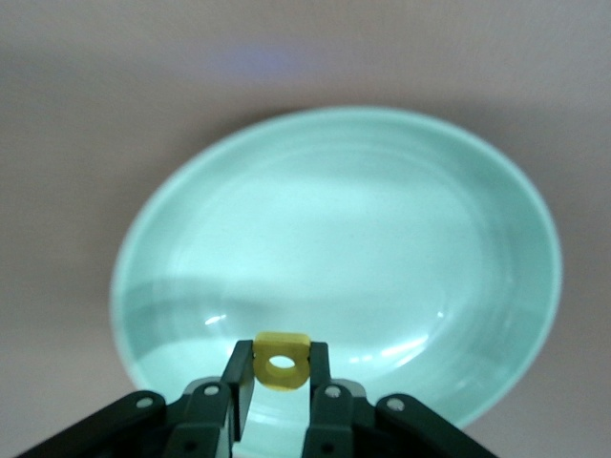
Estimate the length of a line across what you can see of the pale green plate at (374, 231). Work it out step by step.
Physical span ≈ 18.5 cm
Opposite edges: (124, 242), (561, 278)
Apparent span = √((561 − 124)² + (278 − 242)²) = 438 px
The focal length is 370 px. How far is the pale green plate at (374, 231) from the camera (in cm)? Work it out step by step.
Depth = focal length × physical span ÷ apparent span = 370 × 18.5 ÷ 438 = 15.6 cm
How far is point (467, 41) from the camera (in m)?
0.143
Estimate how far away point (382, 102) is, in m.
0.151
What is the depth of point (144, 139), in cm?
15.2
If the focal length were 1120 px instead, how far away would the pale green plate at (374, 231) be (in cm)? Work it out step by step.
Depth = focal length × physical span ÷ apparent span = 1120 × 18.5 ÷ 438 = 47.3 cm
